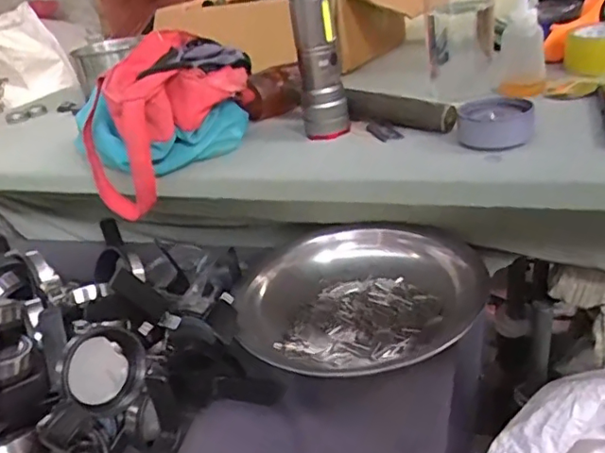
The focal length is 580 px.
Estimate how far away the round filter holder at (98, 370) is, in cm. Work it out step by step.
Endpoints: (103, 324), (103, 416)
True span ≈ 7.9 cm
Span in the image = 416 − 324 = 92 px
Depth = focal length × true span ÷ span in the image = 580 × 7.9 ÷ 92 = 49.8 cm
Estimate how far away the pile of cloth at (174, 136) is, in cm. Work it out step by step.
Endpoints: (92, 175), (249, 58)
True span ≈ 21.3 cm
Span in the image = √((249 − 92)² + (175 − 58)²) = 196 px
Depth = focal length × true span ÷ span in the image = 580 × 21.3 ÷ 196 = 63.0 cm
